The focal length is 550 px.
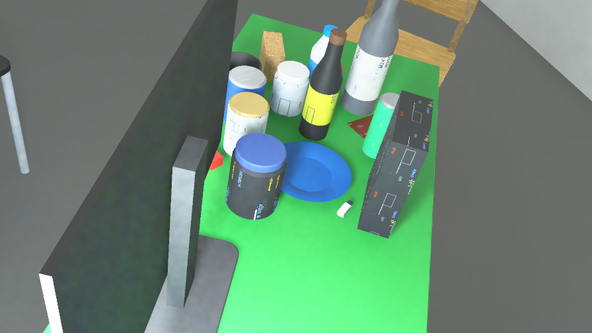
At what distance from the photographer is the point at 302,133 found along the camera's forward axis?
1.112 meters

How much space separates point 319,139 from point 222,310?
1.472ft

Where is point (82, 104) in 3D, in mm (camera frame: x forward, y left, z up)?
(2293, 896, 262)

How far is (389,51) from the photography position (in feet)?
3.624

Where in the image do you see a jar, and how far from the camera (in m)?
(256,176), 0.851 m

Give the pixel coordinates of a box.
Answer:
[271,53]

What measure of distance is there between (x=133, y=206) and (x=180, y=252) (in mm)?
227

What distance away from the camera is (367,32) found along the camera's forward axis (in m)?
1.090

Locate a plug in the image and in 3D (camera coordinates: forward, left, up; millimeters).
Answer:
(344, 209), at (971, -86, -76)

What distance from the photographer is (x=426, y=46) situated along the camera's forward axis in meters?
2.250

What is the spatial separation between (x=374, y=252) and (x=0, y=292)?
123.9 centimetres

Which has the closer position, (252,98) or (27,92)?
(252,98)

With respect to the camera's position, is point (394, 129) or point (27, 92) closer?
point (394, 129)

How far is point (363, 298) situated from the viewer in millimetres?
852

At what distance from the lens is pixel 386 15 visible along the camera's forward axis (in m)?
1.065

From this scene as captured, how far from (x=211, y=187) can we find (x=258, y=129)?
13.3 centimetres

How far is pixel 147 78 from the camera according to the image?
2.507 m

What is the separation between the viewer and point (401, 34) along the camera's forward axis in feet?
7.514

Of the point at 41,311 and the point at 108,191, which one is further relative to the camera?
the point at 41,311

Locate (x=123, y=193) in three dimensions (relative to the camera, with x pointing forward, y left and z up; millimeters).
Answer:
(435, 137, -21)
